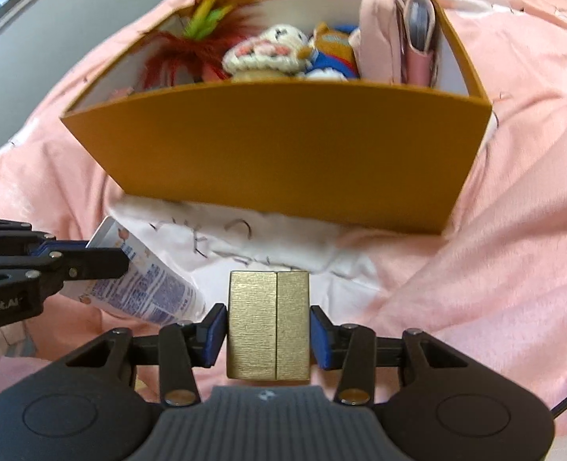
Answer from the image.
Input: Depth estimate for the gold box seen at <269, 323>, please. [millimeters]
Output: Roughly 125 mm.
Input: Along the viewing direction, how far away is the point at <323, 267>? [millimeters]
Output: I'd say 209 mm.
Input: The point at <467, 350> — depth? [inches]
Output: About 4.2 in.
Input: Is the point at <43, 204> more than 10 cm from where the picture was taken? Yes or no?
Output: yes
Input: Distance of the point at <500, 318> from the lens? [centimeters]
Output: The depth is 10.8 cm.
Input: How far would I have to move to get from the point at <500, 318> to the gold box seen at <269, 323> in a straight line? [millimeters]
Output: Approximately 111 mm.
